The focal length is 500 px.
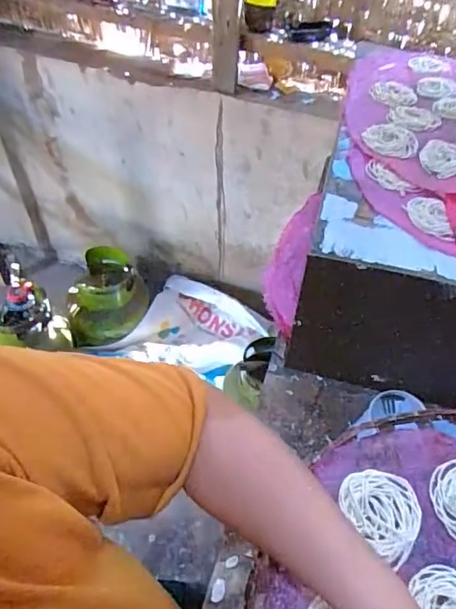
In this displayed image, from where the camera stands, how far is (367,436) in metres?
0.440

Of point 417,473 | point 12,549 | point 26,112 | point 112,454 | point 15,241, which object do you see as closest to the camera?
point 12,549

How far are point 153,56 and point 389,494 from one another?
126.1 cm

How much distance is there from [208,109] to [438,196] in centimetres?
76.7

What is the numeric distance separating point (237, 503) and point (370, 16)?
3.785ft

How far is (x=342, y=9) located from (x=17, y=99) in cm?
88.5

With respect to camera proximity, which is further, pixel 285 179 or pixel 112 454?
pixel 285 179

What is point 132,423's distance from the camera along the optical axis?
0.960 feet

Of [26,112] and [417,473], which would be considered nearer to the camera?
[417,473]

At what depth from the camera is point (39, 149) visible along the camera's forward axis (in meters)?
1.520

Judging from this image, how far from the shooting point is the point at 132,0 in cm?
122.3

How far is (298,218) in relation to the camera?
98.2cm

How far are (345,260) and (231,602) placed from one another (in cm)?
39.8

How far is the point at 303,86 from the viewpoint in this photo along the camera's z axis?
1.265 meters

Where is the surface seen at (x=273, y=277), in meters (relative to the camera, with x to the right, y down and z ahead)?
(0.083, -0.045, 0.869)

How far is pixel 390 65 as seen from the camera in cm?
85.5

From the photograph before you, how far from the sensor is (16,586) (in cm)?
21.4

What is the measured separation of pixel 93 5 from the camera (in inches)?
47.72

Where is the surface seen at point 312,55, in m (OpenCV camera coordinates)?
(0.196, -0.565, 1.146)

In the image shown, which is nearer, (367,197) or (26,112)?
(367,197)

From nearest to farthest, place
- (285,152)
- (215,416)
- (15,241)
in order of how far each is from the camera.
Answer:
(215,416), (285,152), (15,241)

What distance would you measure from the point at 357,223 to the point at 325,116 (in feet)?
2.165

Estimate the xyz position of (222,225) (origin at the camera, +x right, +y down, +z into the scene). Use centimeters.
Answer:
(-1.1, -23.8, 153.8)
